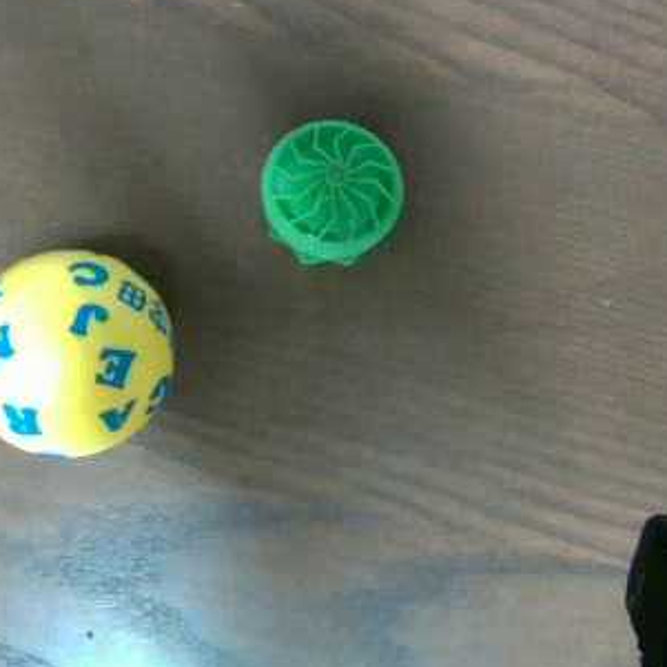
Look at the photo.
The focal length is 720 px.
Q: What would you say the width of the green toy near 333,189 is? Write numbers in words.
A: Fifty millimetres.
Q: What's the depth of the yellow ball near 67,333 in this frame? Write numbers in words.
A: Two hundred four millimetres.
